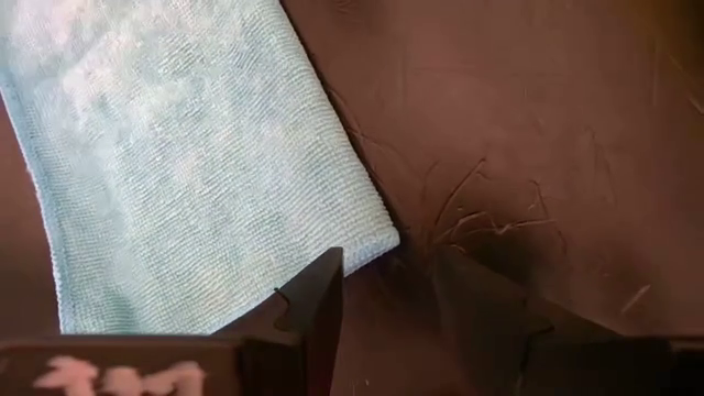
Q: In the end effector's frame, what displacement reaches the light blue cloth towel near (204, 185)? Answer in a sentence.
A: Getting the fingertips onto the light blue cloth towel near (204, 185) requires moving 7.2 cm left, 1.0 cm up and 4.4 cm forward.
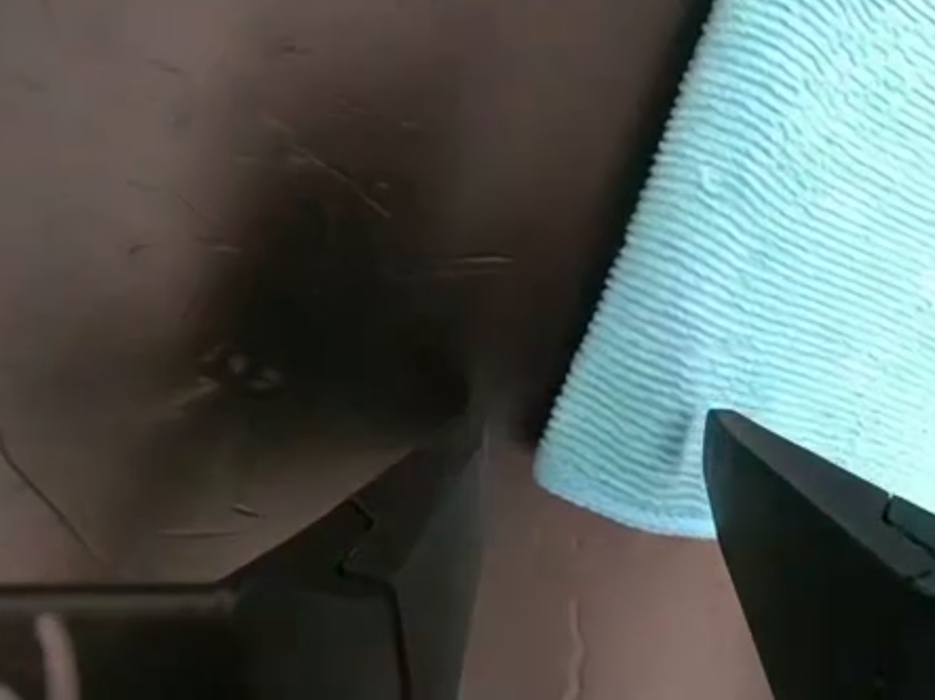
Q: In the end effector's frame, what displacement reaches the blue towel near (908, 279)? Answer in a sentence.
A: Getting the fingertips onto the blue towel near (908, 279) requires moving 5.8 cm right, 2.1 cm up and 2.5 cm forward.
